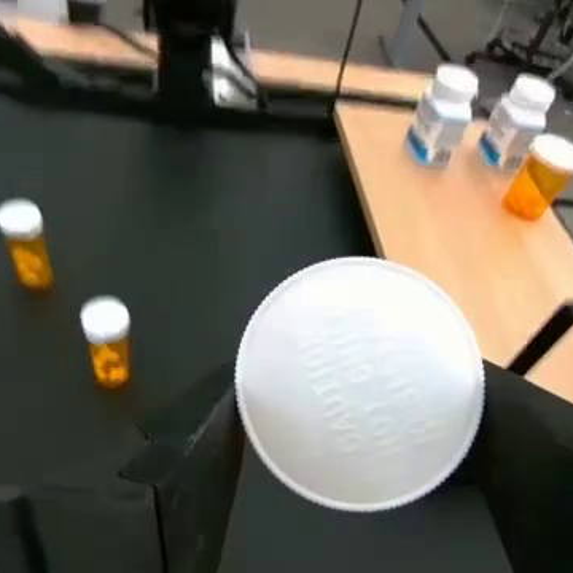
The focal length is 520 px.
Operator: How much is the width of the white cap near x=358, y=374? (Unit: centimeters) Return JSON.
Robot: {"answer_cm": 4.5}
